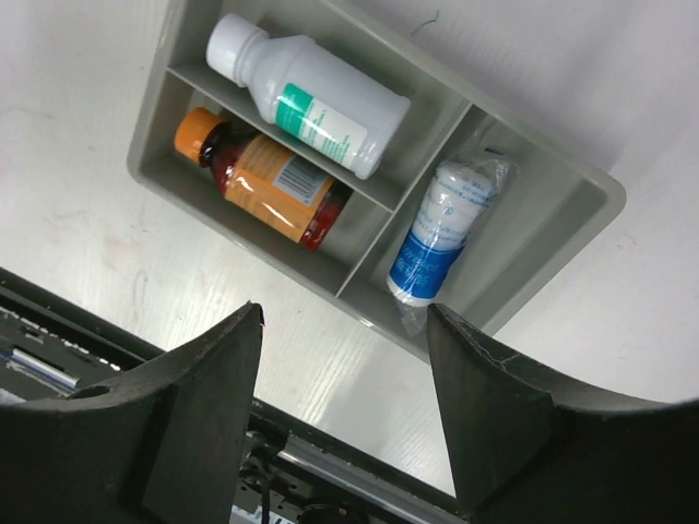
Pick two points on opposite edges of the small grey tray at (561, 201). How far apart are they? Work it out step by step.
True span ≈ 23.2 cm
Opposite edges: (159, 39), (544, 284)
Apparent span = sqrt((544 - 159)^2 + (284 - 39)^2) = 456 px
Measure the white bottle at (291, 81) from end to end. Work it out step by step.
True span ≈ 9.9 cm
Opposite edges: (212, 34), (389, 140)
Apparent span = sqrt((389 - 212)^2 + (140 - 34)^2) = 206 px
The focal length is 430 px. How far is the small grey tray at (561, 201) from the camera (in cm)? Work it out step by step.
Distance from the camera = focal length * true span / apparent span = 430 * 23.2 / 456 = 21.9 cm
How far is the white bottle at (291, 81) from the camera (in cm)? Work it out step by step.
Distance from the camera = focal length * true span / apparent span = 430 * 9.9 / 206 = 20.7 cm
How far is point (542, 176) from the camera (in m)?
0.232
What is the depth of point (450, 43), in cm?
21.3
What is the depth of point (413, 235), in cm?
23.5
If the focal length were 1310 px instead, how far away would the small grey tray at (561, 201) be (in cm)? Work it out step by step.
Distance from the camera = focal length * true span / apparent span = 1310 * 23.2 / 456 = 66.6 cm
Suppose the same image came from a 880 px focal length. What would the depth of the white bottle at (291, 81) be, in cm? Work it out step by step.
Distance from the camera = focal length * true span / apparent span = 880 * 9.9 / 206 = 42.3 cm
